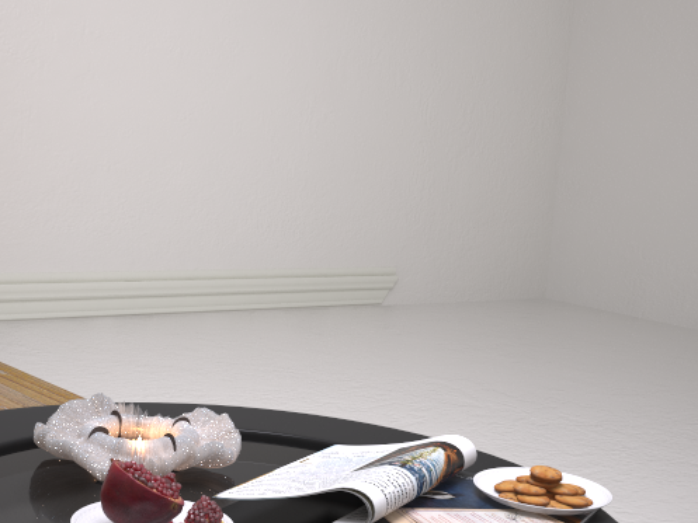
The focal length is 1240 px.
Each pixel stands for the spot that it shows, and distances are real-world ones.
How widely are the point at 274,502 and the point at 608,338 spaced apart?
4.54 meters

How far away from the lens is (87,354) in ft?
14.4

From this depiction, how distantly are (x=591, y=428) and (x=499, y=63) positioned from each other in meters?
3.03

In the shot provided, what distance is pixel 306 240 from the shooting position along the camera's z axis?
5.82 m

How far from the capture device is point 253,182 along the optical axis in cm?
555

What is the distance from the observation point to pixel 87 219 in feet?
16.4

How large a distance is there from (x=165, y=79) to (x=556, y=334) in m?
2.15

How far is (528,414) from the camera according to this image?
4.08 meters

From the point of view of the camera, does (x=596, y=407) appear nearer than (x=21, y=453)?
No

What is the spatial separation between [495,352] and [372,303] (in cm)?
111

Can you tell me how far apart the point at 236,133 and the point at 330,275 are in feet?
2.92

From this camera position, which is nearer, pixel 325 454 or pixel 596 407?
pixel 325 454

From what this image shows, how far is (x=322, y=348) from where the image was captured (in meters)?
4.91

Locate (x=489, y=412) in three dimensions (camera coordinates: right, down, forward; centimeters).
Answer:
(45, 49, 404)

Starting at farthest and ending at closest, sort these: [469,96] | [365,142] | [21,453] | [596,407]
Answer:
[469,96]
[365,142]
[596,407]
[21,453]

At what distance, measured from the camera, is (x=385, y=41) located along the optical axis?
5965mm

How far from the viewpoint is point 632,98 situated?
6.63 meters

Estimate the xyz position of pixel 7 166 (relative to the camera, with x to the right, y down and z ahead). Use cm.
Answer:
(-130, -36, 474)

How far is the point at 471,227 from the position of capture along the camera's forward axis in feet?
21.6

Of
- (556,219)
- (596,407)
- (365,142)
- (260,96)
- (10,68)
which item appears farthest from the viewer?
(556,219)

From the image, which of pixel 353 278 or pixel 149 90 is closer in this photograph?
pixel 149 90

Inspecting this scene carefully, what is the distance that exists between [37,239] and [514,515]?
3.72m

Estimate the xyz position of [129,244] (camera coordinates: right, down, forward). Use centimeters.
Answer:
(-91, -7, 516)
